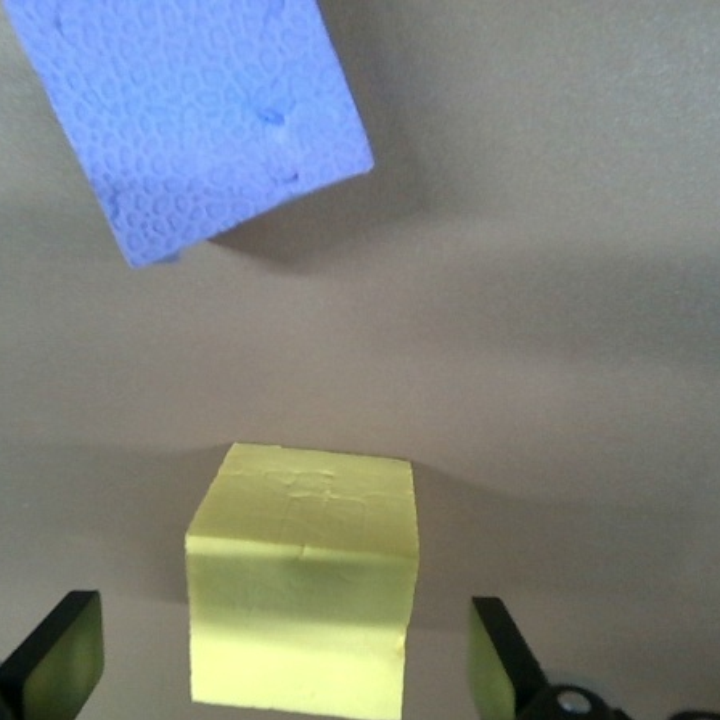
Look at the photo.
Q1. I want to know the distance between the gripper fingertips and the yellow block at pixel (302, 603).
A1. 0.8 cm

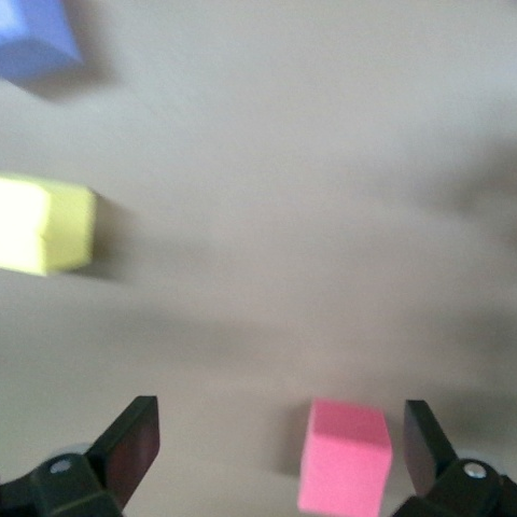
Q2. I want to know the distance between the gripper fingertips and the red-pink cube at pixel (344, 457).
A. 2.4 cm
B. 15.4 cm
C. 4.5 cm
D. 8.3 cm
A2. B. 15.4 cm

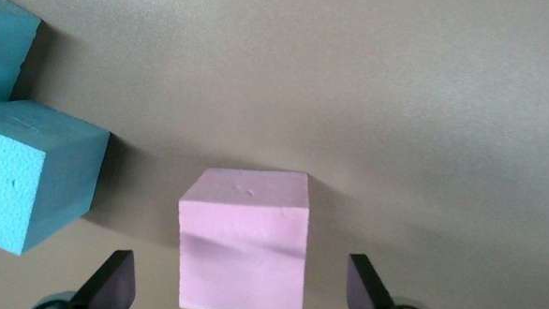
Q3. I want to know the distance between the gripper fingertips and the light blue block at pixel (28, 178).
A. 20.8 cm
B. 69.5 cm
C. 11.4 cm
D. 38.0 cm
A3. C. 11.4 cm

